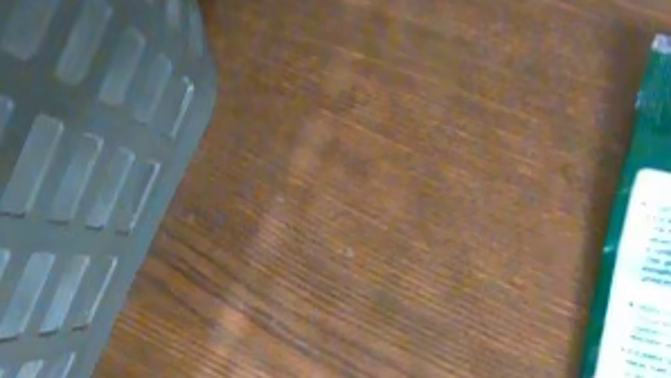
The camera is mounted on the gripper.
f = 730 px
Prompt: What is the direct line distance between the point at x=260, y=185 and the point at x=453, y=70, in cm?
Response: 8.9cm

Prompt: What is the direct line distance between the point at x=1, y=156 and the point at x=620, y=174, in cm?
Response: 20.5cm

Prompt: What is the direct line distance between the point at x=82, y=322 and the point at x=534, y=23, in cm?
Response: 20.2cm

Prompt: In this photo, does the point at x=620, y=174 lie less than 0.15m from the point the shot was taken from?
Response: no

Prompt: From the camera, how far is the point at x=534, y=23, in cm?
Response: 28.4cm

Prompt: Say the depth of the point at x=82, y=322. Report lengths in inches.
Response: 10.1in

